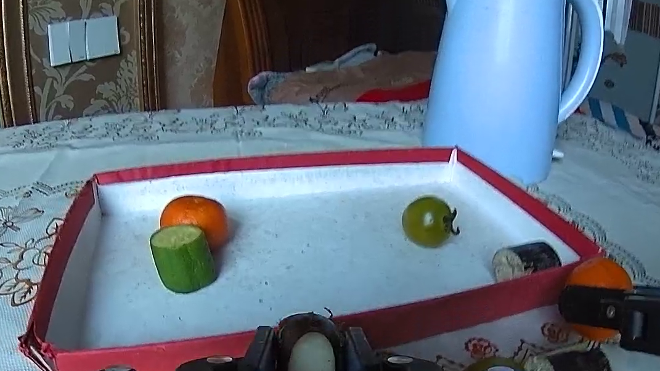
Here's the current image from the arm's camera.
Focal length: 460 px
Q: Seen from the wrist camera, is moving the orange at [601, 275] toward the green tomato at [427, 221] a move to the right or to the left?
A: left
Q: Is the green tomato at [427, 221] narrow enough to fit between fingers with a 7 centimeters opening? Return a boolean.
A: true
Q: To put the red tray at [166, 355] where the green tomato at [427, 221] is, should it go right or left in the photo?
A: right
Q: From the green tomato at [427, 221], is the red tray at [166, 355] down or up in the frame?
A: down
